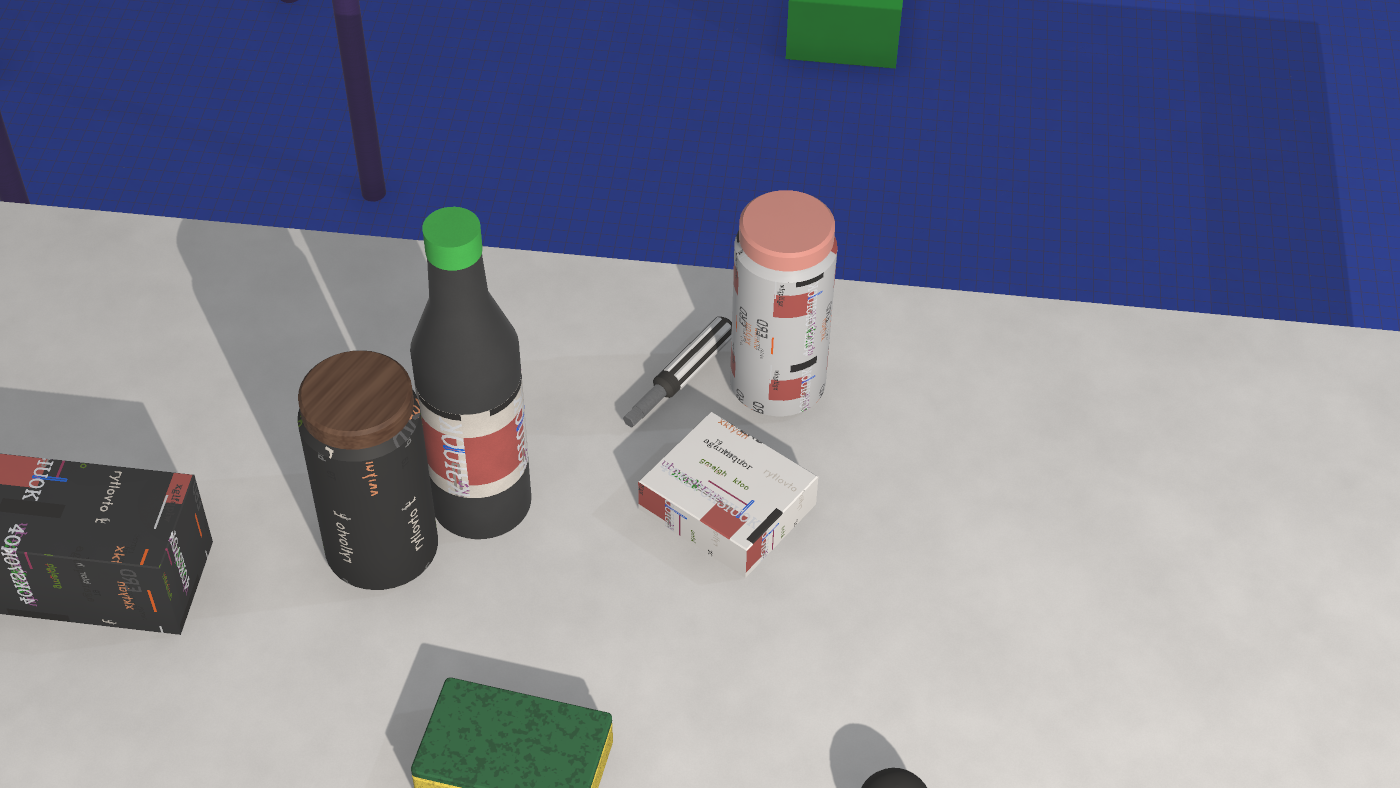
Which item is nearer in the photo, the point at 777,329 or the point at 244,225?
the point at 777,329

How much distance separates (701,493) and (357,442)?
0.220 meters

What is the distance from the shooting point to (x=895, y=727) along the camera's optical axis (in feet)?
3.829

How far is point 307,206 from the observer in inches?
94.51

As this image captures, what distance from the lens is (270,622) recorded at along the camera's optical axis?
1.208 metres

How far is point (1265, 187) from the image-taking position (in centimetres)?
243.8

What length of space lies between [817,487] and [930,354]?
0.478 feet

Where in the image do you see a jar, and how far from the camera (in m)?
(782, 302), 1.226 m

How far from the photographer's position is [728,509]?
1.229 m

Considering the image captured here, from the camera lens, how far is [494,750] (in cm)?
112.2

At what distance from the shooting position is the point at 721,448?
1.259 meters

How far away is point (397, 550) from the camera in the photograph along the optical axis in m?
1.193

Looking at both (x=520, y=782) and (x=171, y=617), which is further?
(x=171, y=617)

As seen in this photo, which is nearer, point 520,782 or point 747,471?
point 520,782

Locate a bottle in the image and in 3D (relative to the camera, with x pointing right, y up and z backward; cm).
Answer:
[469,387], at (-12.5, 0.4, -114.4)

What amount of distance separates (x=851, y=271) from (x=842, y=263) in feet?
0.051

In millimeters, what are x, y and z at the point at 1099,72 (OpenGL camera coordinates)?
(487, 392, -2566)

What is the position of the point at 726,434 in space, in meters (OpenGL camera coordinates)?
(0.016, -0.024, -1.266)

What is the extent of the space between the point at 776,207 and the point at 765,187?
1.211 m
